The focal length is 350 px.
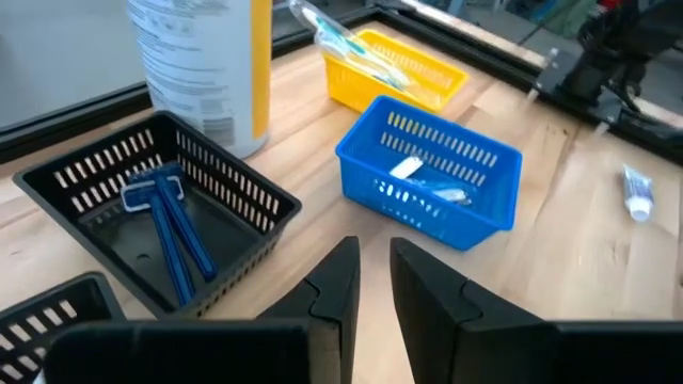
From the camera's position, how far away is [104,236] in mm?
257

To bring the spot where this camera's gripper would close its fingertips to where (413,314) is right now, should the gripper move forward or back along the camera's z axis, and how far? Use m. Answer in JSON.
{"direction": "back", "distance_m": 0.029}

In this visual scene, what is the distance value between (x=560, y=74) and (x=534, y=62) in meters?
0.09

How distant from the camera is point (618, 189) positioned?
418 mm

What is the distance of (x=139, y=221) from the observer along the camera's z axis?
0.887 feet

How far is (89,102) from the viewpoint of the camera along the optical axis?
1.079 feet

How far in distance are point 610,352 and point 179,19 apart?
0.889ft

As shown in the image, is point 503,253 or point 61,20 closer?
point 503,253

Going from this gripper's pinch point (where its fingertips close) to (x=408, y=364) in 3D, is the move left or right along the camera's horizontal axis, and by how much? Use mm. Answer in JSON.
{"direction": "right", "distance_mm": 34}

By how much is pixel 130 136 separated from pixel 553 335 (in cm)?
31.0

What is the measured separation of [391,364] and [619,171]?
1.363ft

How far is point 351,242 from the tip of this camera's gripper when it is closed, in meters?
0.01

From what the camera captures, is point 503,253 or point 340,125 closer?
point 503,253

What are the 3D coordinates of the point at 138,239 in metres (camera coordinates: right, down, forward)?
(-0.157, 0.034, 0.261)

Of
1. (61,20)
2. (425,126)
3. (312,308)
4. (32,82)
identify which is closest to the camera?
(312,308)

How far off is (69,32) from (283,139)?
2.38 m

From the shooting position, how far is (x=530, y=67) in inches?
22.63

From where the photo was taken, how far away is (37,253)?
0.793ft

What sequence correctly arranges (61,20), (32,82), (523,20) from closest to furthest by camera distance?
(32,82) → (61,20) → (523,20)

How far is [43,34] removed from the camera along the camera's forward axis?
6.278 ft

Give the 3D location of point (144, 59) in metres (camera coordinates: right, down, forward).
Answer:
(-0.156, -0.106, 0.268)

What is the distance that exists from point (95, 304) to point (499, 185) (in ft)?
1.06

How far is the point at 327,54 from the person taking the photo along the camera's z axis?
39.3cm

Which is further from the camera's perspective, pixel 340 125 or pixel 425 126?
pixel 340 125

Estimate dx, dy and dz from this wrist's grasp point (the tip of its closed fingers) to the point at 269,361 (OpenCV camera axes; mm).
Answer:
(-18, -2, -74)

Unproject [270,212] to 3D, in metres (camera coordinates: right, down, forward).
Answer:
(-0.056, 0.013, 0.264)

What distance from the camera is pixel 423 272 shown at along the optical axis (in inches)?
3.09
